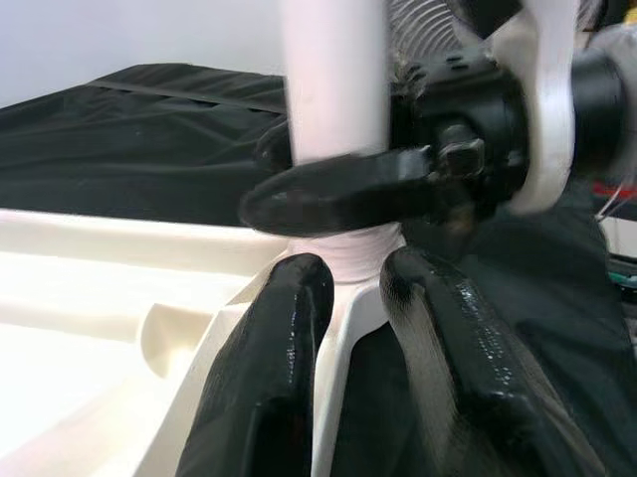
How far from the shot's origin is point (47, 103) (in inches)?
21.09

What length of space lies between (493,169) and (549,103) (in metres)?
0.025

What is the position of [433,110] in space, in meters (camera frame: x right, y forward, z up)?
(0.039, 0.132, 0.043)

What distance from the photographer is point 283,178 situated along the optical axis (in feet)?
0.427

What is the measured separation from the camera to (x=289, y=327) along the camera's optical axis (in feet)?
0.221

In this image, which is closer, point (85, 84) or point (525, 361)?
point (525, 361)

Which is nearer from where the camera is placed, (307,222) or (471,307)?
(471,307)

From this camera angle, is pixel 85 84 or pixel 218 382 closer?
pixel 218 382

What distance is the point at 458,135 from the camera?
12.6 centimetres

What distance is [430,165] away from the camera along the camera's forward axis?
0.413 feet

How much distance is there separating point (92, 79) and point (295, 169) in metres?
0.642

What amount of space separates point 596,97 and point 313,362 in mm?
126

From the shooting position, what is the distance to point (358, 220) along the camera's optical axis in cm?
12.7

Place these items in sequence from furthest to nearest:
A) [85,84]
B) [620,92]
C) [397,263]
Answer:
[85,84] > [620,92] > [397,263]

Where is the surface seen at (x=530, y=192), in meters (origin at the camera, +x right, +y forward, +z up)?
(0.073, 0.133, 0.016)

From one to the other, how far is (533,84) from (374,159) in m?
0.053

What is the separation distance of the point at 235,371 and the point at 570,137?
0.122 metres

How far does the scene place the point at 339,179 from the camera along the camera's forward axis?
0.124 meters

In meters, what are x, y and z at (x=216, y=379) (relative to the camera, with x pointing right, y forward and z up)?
(-0.016, 0.063, -0.022)

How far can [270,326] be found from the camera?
67 mm

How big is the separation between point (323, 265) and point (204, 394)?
44 mm

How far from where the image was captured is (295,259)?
0.096 meters

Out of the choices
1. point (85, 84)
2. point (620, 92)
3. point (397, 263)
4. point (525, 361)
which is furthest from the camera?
point (85, 84)
